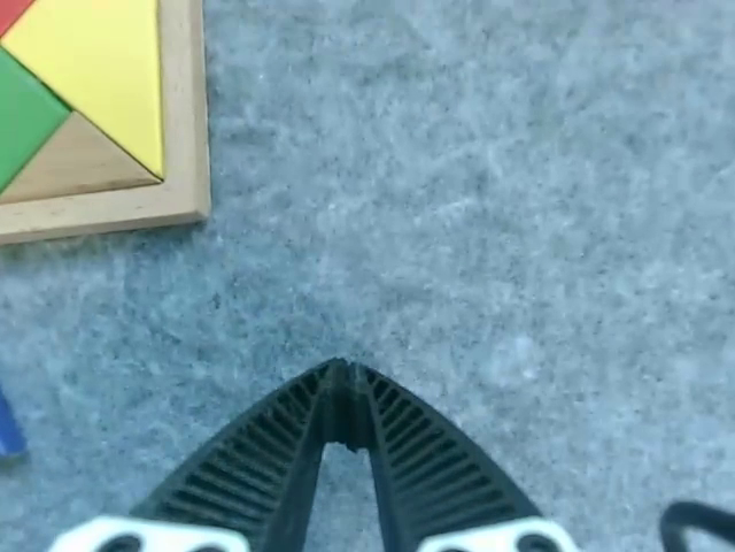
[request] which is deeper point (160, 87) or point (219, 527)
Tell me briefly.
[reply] The farther one is point (160, 87).
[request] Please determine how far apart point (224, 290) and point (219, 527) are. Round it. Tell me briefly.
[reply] Straight line: 3 inches.
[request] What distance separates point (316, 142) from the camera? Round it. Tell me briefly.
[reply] Close to 6 inches.
